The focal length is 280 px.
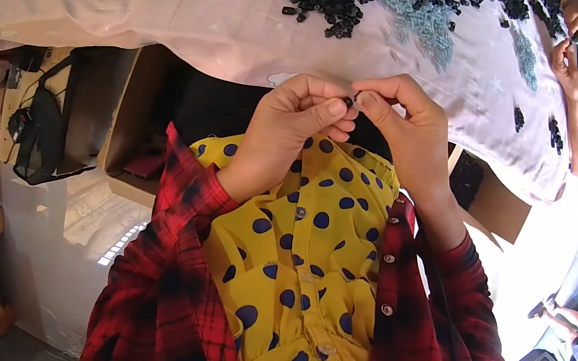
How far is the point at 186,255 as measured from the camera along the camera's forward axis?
0.674ft

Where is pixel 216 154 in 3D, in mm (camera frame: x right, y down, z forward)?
(-95, -35, 354)

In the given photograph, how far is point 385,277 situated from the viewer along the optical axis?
9.96 inches

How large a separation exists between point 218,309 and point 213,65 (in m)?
0.32

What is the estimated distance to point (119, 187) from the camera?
0.61 metres

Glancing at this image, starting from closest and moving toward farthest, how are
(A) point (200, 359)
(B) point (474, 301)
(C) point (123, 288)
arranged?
(A) point (200, 359), (C) point (123, 288), (B) point (474, 301)

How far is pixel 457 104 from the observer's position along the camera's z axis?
345 mm

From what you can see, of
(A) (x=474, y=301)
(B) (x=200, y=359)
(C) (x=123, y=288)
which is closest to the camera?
(B) (x=200, y=359)

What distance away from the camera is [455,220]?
252mm

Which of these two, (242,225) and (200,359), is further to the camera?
(242,225)

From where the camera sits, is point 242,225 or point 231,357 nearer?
point 231,357

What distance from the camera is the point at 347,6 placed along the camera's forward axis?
288 mm

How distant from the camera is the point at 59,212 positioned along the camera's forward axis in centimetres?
125.4

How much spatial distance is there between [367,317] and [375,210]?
174 mm

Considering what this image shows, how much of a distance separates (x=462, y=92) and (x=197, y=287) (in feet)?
1.41

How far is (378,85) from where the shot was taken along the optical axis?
23.4 cm

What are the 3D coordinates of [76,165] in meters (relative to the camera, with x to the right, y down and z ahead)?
(-0.721, -0.075, 0.732)

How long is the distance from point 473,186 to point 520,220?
28.6cm

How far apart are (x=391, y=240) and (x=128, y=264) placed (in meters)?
0.31

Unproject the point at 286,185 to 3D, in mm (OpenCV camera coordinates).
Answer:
(-4, 6, 333)

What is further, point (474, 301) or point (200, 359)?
point (474, 301)

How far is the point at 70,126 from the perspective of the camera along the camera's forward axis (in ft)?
2.31

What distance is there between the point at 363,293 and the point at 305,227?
0.328ft
